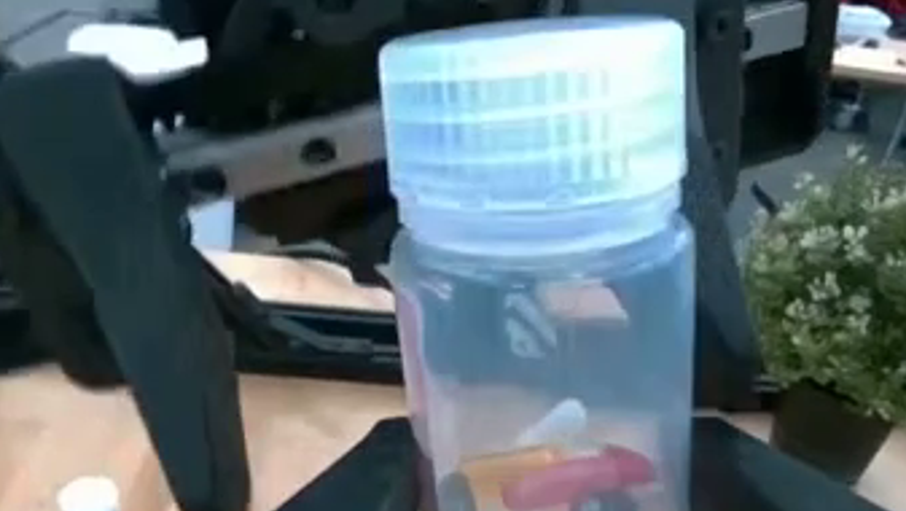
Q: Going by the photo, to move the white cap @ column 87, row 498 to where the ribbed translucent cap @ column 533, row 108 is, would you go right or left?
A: Right.
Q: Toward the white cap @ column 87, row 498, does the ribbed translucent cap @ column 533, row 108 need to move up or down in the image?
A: Down.
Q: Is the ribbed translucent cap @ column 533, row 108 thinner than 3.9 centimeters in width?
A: Yes.
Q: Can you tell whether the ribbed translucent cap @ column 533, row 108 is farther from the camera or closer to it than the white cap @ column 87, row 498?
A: Closer.
